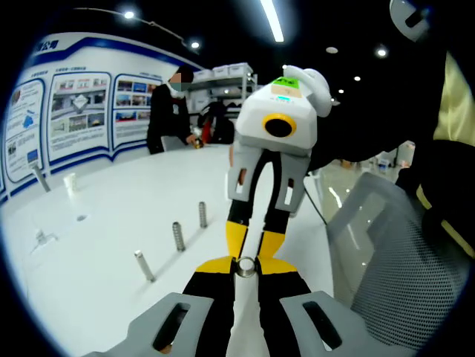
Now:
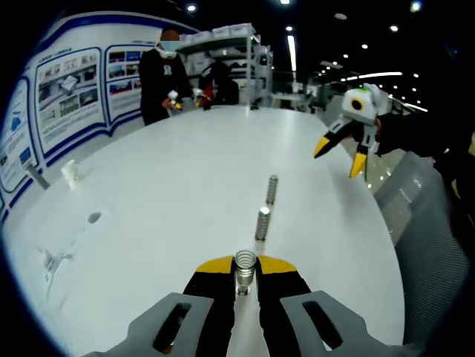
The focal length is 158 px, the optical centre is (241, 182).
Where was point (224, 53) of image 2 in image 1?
[226, 92]
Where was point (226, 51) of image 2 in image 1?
[228, 91]
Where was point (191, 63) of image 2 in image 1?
[193, 101]
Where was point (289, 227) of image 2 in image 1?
[209, 245]
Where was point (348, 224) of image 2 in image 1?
hidden
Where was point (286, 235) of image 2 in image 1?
[203, 250]
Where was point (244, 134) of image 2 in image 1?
[217, 172]
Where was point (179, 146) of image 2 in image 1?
[159, 177]
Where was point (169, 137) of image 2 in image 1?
[155, 169]
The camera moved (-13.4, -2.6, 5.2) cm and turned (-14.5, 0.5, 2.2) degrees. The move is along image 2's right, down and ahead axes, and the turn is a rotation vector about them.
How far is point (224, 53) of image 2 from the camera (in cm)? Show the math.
Match in image 1: (226, 92)
Lens distortion: too large to triangulate
Depth ≈ 267.2 cm
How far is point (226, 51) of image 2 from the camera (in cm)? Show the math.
Match in image 1: (228, 91)
Lens distortion: too large to triangulate
Depth ≈ 265.0 cm
